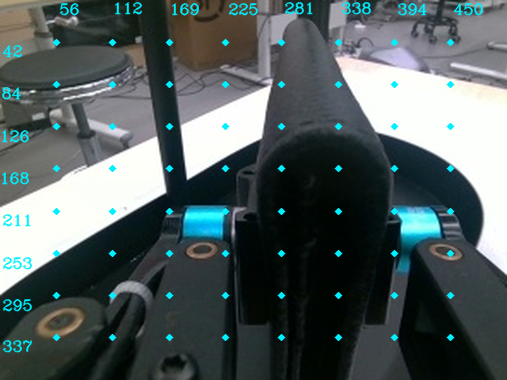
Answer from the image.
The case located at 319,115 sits 6.5 cm from the camera.
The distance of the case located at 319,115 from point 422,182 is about 21.8 cm.
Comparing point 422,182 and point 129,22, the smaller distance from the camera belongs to point 422,182.
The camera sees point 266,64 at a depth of 214.7 cm.
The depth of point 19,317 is 16.8 cm.
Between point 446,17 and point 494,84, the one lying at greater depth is point 446,17.
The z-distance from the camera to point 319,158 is 6.0 cm.
